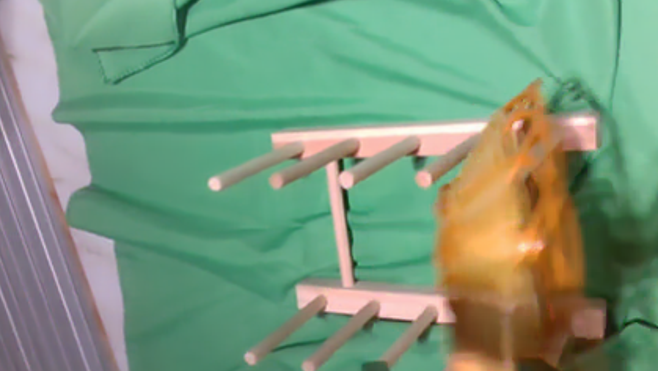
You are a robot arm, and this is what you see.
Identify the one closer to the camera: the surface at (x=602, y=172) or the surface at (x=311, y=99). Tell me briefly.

The surface at (x=602, y=172) is closer to the camera.

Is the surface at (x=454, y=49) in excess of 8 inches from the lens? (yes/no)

Yes.

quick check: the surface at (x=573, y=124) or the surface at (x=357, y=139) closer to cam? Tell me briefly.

Going with the surface at (x=573, y=124).

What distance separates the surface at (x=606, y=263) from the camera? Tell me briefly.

16.5 inches or so.

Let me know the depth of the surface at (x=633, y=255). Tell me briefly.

Approximately 16.2 inches.

